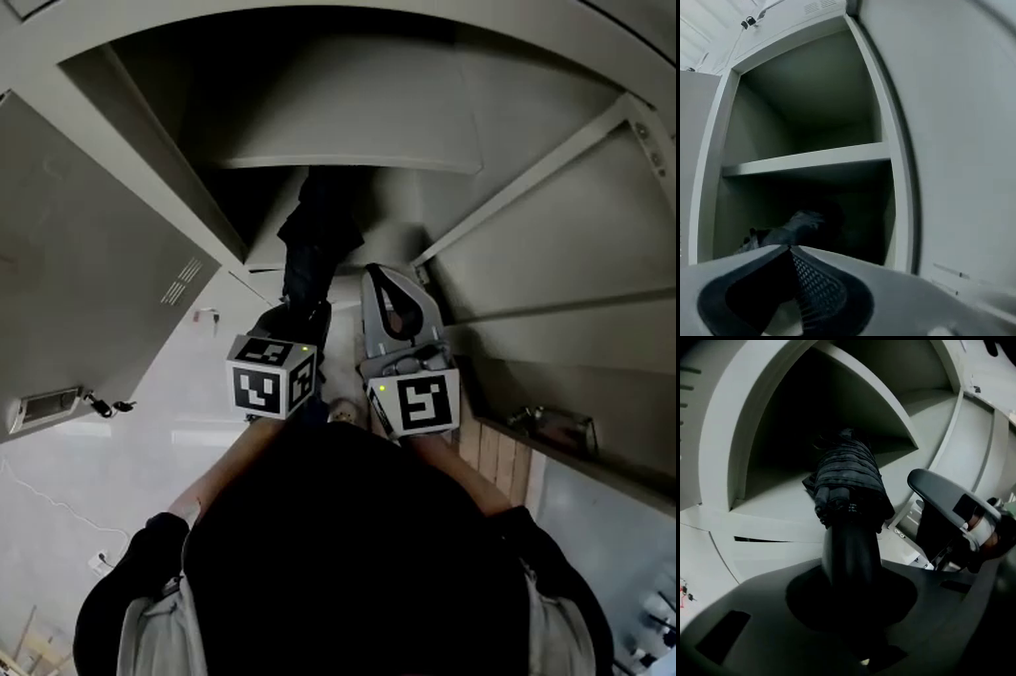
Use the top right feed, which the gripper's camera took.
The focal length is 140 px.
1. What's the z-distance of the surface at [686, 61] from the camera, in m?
0.854 m
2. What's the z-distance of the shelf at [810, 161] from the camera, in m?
0.177 m
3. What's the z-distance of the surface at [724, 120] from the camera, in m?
0.183 m
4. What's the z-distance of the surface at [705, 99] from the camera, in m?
0.172 m
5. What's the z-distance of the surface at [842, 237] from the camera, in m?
0.461 m
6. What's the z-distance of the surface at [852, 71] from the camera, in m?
0.310 m
